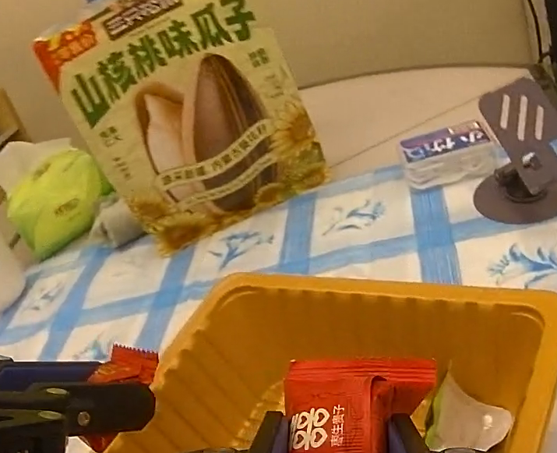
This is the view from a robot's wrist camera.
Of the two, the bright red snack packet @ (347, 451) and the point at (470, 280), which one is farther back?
the point at (470, 280)
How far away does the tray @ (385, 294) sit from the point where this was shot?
0.304 m
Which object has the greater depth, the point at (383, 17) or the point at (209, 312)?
the point at (383, 17)
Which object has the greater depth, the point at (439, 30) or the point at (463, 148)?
the point at (439, 30)
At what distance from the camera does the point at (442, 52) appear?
1.133 m
